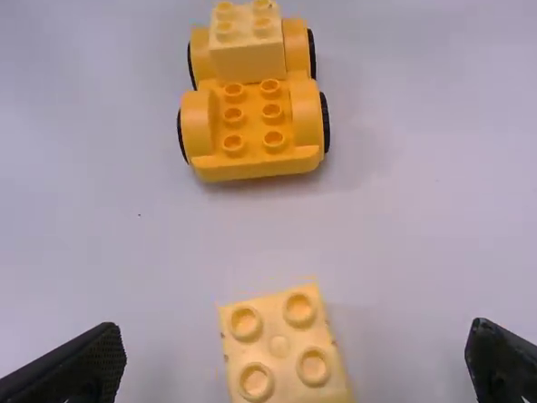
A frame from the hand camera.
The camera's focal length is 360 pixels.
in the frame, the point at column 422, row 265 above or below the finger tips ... above
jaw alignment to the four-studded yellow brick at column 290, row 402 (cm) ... 0.1 left, 1.2 down
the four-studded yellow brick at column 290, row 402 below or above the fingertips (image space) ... below
